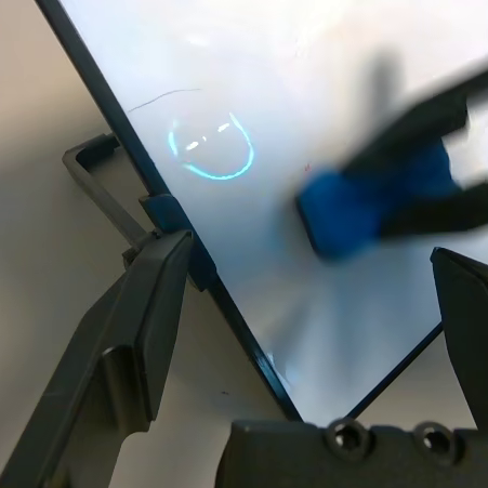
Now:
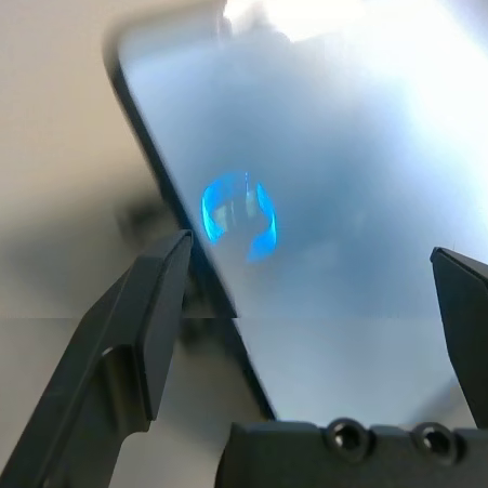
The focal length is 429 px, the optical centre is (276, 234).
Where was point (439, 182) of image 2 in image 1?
[428, 60]
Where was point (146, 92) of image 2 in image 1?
out of view
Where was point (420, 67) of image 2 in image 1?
out of view
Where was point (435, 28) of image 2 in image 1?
out of view
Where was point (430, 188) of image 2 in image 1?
[417, 68]
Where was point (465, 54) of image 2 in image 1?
out of view
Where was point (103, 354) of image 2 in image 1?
on the gripper
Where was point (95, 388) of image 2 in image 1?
on the gripper
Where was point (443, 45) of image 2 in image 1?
out of view
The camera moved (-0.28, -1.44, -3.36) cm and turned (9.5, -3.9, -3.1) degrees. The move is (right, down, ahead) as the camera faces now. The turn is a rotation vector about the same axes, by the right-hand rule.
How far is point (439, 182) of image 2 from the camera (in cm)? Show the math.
Match in image 1: (428, 60)
Lens distortion: small
With the camera's turn undone = (428, 60) rotated by (-9.5, 3.9, 3.1) degrees = (460, 144)
Disparity in y = 144 - 182 = -38 px
Pixels from centre = 144 - 234 = -90 px
Depth = (focal length · move down - pixels from centre · move ahead) / disparity = (429 · (-1.44) - (-90) · (-3.36)) / (-38) = (-617.76 - 302.4) / (-38) = -920.16 / (-38) = 24.2 cm
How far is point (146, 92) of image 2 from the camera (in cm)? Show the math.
Match in image 1: out of view, so can't triangulate
Estimated depth ≈ 15.9 cm
